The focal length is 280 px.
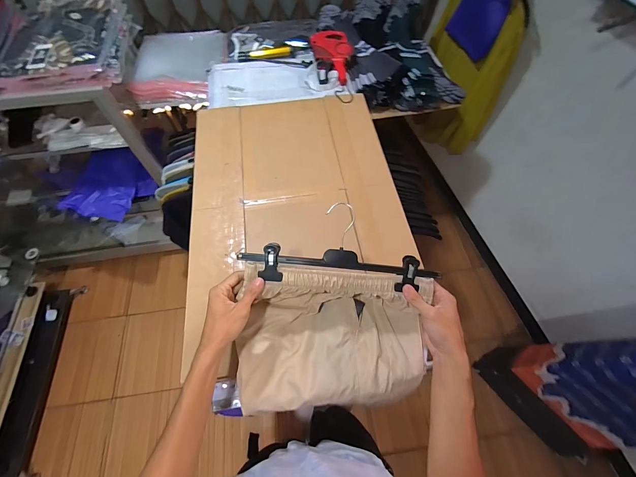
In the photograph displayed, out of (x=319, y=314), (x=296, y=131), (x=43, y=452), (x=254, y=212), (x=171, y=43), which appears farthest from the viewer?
(x=43, y=452)

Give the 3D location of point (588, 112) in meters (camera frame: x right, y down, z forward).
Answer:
(1.091, -0.507, 1.140)

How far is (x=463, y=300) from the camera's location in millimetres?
1527

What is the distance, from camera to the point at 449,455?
1.286 feet

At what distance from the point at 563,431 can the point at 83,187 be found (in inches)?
89.20

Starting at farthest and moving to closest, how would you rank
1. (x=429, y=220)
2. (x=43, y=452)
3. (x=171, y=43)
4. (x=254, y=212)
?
(x=43, y=452) → (x=171, y=43) → (x=429, y=220) → (x=254, y=212)

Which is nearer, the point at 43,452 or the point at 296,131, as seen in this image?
the point at 296,131

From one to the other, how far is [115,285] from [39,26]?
47.52 inches

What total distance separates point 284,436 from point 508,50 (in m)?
1.92

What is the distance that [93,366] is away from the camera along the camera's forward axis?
1.40 metres

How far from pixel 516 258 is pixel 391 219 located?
1.42 metres

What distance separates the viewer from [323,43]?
36.83 inches

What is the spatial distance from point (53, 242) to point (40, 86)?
1092 mm

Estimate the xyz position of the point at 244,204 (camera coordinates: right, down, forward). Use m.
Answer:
(-0.181, -0.084, 0.693)

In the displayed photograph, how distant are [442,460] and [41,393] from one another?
69.35 inches

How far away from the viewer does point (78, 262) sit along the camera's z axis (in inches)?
62.29

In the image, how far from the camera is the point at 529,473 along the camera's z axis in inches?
47.66

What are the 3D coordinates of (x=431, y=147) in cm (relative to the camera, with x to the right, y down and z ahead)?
(73.4, -59.2, 183.4)

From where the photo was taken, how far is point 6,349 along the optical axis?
117.8 centimetres

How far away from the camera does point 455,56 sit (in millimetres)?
1349

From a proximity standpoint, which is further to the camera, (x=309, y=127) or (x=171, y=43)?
(x=171, y=43)

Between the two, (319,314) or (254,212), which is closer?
(319,314)

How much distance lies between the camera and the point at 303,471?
413mm
